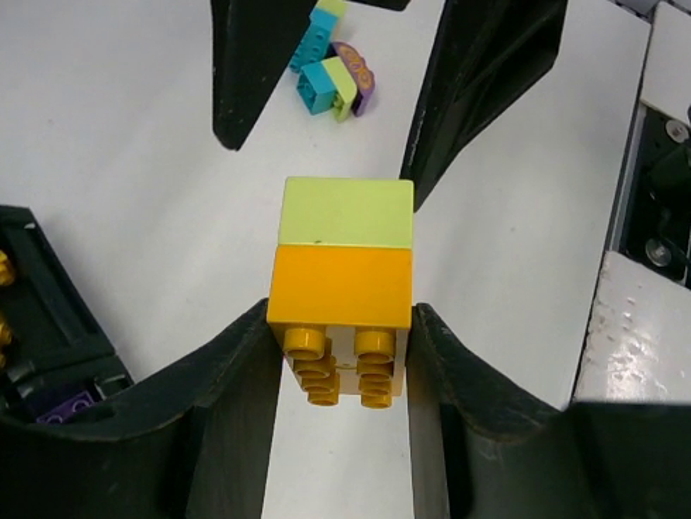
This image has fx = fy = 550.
Could you estimate how far the spot at (628, 408) is from the camera? No need to be exact.
=> The spot at (628, 408) appears at a camera distance of 3 centimetres.
Guess how far the spot at (205, 388) is from the lens. No need to be exact.
=> In this image, the depth of the spot at (205, 388) is roughly 9 centimetres.
How far are the spot at (628, 408) and the spot at (137, 350) from each other? No need to be exact.
=> From the spot at (628, 408) to the spot at (137, 350) it is 40 centimetres.
Which is farther from the spot the photo was taken from, the spot at (137, 350) or the spot at (143, 428)?
=> Between the spot at (137, 350) and the spot at (143, 428), the more distant from the lens is the spot at (137, 350).
The spot at (473, 250) or the spot at (81, 233), farther from camera?
=> As for the spot at (473, 250) and the spot at (81, 233), the farther away is the spot at (473, 250).
